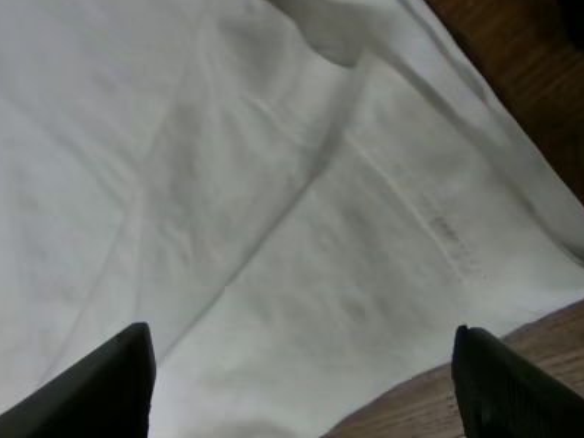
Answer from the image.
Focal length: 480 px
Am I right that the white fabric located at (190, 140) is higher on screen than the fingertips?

yes

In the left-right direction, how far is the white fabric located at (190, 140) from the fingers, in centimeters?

left by 4.5

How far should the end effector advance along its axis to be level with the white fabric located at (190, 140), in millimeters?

87

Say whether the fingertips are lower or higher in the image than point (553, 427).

higher

